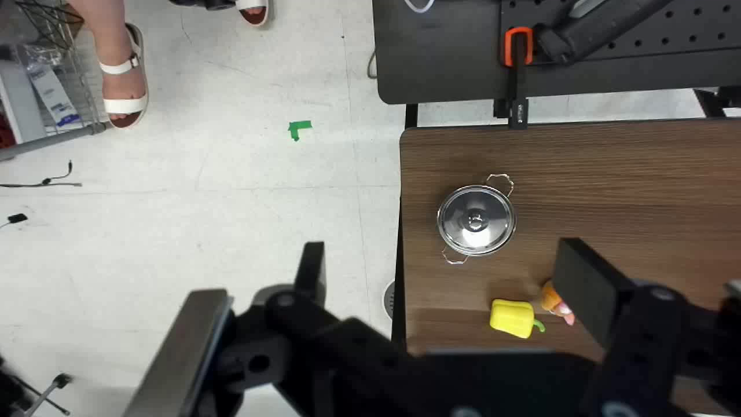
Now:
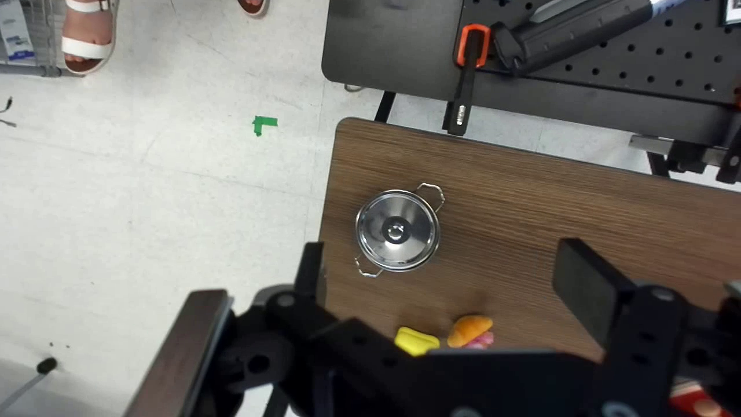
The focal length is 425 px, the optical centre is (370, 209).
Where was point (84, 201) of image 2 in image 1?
[154, 235]
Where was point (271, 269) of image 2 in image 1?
[337, 261]
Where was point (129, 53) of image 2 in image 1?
[159, 92]
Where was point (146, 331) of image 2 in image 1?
hidden
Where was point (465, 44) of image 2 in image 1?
[510, 47]
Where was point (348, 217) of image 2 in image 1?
[427, 216]
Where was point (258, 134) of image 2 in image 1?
[296, 139]
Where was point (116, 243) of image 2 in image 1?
[192, 266]
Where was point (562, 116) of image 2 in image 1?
[612, 88]
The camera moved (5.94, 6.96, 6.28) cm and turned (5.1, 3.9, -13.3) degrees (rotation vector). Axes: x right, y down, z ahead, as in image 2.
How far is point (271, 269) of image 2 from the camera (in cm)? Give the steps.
Match in image 1: (337, 261)
Lens distortion: small
With the camera's turn undone = (337, 261) rotated by (-5.1, -3.9, 13.3) degrees = (291, 288)
Disparity in x = 291 - 271 = 20 px
Pixels from centre = 291 - 370 = -79 px
Depth = (focal length * move right - pixels from centre * move ahead) / disparity = (425 * 5.94 - (-79) * 6.28) / 20 = (2524.5 - (-496.12)) / 20 = 3020.62 / 20 = 151.0 cm
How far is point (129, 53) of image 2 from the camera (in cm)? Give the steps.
Match in image 1: (159, 92)
Lens distortion: small
With the camera's turn undone = (159, 92) rotated by (-5.1, -3.9, 13.3) degrees = (157, 80)
Disparity in x = 157 - 129 = 28 px
Pixels from centre = 157 - 370 = -213 px
Depth = (focal length * move right - pixels from centre * move ahead) / disparity = (425 * 5.94 - (-213) * 6.28) / 28 = (2524.5 - (-1337.64)) / 28 = 3862.14 / 28 = 137.9 cm
